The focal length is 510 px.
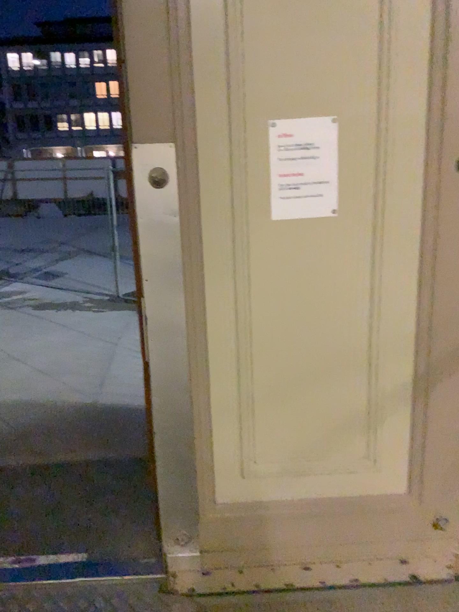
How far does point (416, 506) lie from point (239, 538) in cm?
65

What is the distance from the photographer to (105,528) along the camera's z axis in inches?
86.3

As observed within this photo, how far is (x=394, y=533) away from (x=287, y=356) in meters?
0.80

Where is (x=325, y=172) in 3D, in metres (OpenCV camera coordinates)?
(0.30, -0.39, 1.57)

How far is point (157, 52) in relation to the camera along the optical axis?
1.47m

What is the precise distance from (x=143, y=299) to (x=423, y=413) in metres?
1.03

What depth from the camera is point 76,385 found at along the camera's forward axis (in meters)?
3.97

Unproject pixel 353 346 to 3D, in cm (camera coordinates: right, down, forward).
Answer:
(42, 16, 171)

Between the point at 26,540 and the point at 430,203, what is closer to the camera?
the point at 430,203

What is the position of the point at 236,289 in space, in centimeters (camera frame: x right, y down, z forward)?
(3, -3, 165)

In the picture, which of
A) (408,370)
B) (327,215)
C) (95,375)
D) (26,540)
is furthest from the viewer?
(95,375)

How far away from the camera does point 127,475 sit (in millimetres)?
2598

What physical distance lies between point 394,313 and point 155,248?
81cm

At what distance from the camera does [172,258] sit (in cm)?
160

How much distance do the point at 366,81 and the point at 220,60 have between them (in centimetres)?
44

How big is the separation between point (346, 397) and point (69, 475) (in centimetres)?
161

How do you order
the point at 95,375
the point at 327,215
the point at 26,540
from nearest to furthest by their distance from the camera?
the point at 327,215, the point at 26,540, the point at 95,375

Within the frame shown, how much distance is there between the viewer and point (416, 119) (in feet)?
5.02

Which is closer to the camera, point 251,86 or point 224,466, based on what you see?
point 251,86

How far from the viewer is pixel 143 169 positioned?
1545mm

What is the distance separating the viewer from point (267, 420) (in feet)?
5.78

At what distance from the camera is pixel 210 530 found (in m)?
1.84

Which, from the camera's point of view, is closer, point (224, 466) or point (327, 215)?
point (327, 215)
